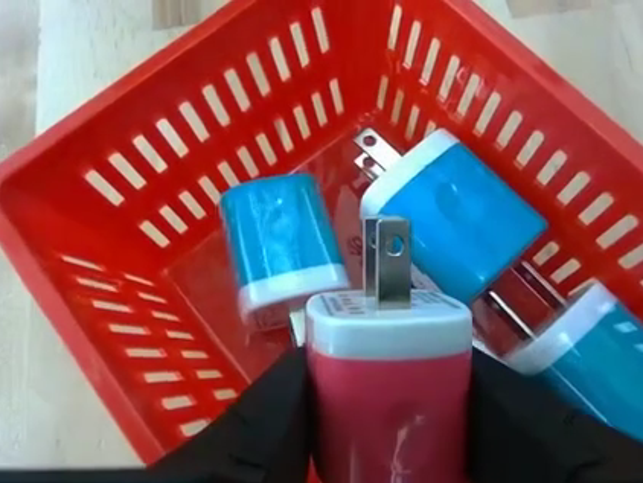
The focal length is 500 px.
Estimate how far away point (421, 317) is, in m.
0.08
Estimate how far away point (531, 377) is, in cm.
11.0
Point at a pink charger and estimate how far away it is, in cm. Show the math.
Pixel: (390, 334)
Edge pixels: (310, 361), (470, 361)
Span in pixels = 470 - 310 = 160 px
True span ≈ 2.8 cm
Depth = focal length · true span / span in pixels = 500 · 2.8 / 160 = 8.8 cm
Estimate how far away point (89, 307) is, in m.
0.10
